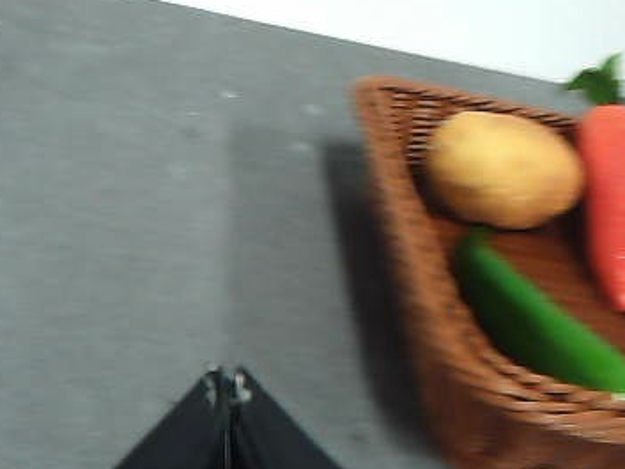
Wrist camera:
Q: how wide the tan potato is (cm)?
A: 6.2 cm
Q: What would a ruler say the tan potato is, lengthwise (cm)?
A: 9.1 cm
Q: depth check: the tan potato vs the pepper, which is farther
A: The tan potato
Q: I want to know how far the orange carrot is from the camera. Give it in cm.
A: 43.6 cm
